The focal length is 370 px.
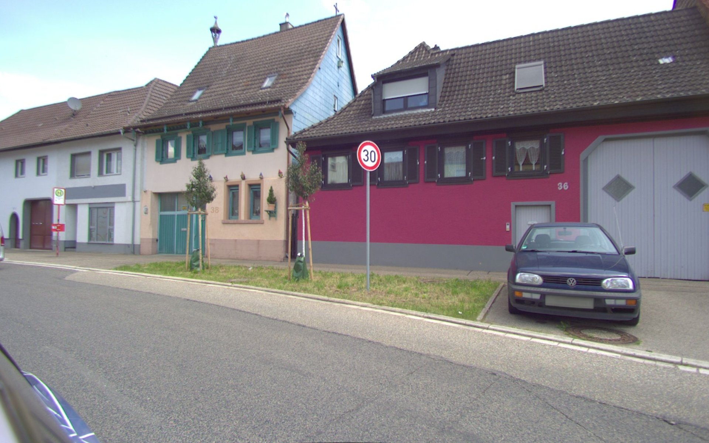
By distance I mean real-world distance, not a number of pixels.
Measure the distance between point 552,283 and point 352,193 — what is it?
28.6ft

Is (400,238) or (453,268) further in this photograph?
(400,238)

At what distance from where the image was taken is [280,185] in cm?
1445

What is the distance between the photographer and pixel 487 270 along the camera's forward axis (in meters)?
11.0

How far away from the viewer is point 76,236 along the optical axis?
66.0 ft

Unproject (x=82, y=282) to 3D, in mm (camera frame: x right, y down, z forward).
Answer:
(-7096, 1614, 9801)

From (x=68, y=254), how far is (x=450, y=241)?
19.9 metres

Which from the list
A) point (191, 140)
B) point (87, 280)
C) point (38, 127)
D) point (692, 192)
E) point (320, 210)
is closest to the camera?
point (692, 192)

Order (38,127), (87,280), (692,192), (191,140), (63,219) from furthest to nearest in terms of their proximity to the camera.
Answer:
(38,127), (63,219), (191,140), (87,280), (692,192)

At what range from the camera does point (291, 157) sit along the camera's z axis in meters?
14.6

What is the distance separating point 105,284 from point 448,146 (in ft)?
34.2

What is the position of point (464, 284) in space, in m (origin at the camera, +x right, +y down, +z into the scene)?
(2.70, 1.47, 8.60)

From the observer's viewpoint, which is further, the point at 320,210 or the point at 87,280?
the point at 320,210

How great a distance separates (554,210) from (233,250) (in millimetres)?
11753

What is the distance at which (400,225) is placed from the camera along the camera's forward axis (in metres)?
12.3

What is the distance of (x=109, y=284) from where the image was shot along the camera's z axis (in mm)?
9392

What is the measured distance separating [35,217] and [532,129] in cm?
2705

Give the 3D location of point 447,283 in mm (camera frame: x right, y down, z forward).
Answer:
(2344, 1467, 8752)

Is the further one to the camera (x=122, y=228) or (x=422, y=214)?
(x=122, y=228)

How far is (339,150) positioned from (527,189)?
6.29 metres

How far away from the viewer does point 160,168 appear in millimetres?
17595

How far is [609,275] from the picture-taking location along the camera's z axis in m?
4.68

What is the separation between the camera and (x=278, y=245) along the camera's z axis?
1437 centimetres
